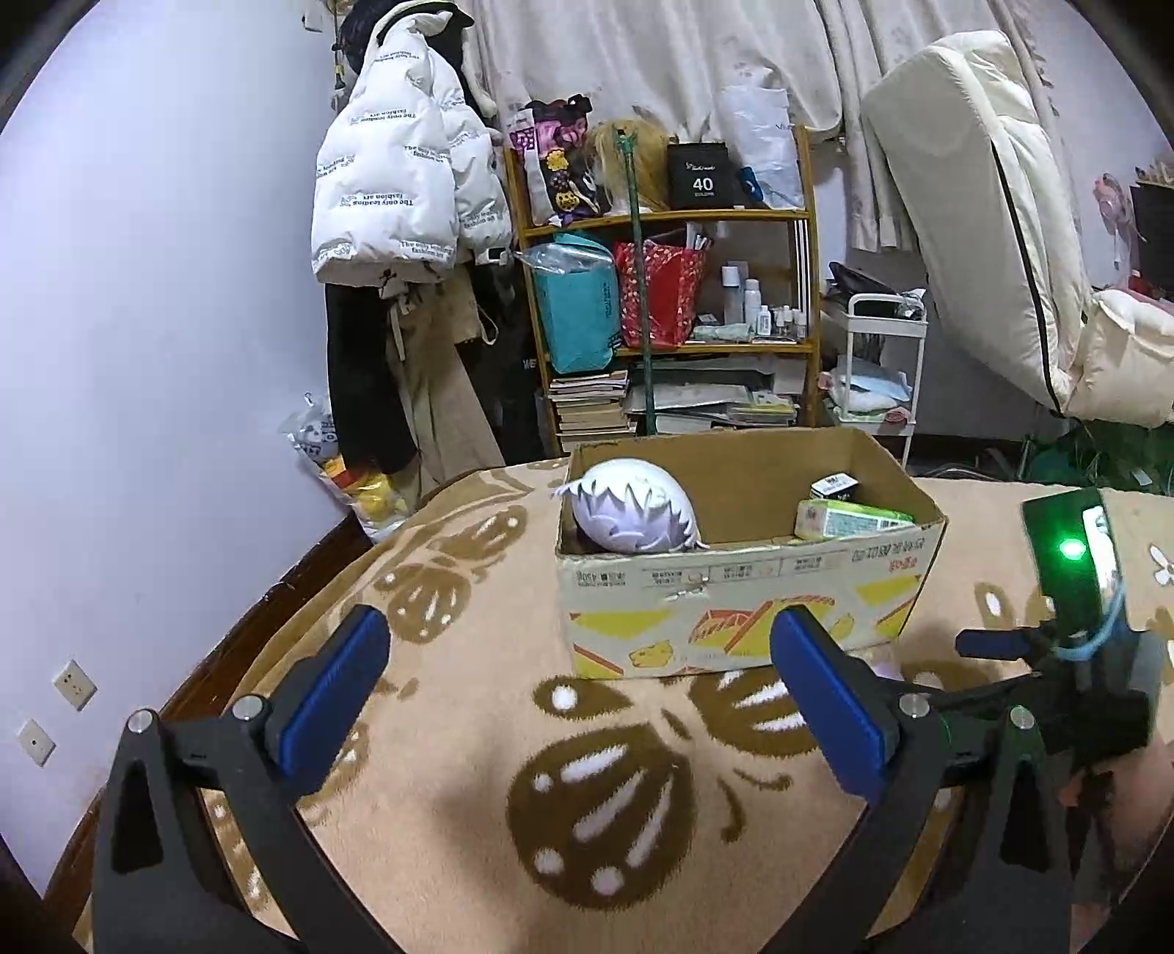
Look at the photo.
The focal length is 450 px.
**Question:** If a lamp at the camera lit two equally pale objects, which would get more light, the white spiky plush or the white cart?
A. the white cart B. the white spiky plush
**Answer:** B

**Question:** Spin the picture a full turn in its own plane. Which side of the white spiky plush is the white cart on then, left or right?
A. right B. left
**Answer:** A

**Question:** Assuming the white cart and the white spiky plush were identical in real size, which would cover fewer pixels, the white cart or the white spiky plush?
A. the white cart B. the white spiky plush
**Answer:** A

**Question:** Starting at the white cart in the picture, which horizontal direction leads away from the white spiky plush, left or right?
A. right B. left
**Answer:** A

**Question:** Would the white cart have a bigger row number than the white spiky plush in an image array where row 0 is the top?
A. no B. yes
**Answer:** A

